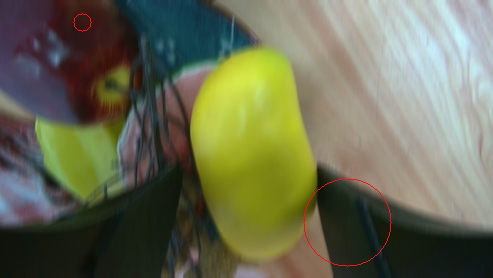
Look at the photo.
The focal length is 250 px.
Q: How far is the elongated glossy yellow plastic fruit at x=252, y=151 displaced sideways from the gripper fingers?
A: right by 0.2 centimetres
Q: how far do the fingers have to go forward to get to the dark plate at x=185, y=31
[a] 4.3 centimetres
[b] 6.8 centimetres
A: [b]
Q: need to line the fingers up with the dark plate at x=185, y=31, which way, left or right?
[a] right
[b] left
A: [b]
